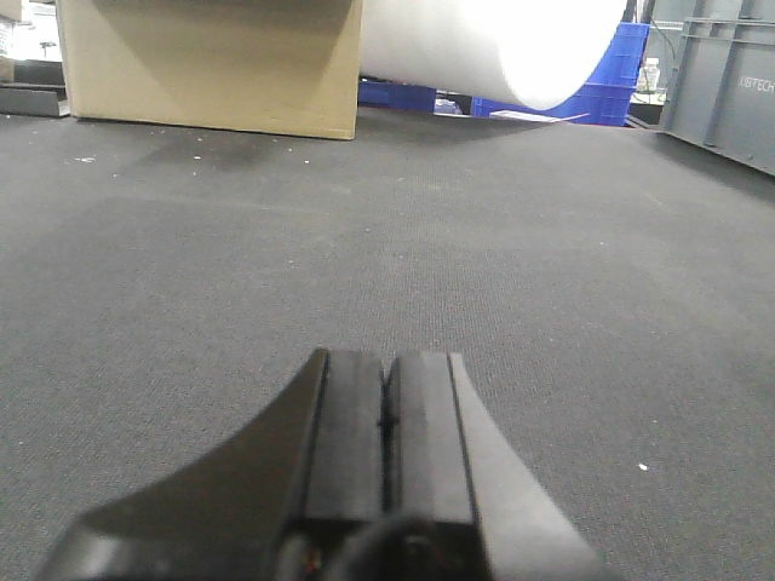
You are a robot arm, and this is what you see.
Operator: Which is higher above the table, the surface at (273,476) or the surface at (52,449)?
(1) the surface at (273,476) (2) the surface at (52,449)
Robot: 1
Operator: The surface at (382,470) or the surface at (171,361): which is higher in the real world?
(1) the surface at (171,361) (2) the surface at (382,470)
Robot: 2
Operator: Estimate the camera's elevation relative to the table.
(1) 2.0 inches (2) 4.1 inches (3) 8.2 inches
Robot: 3
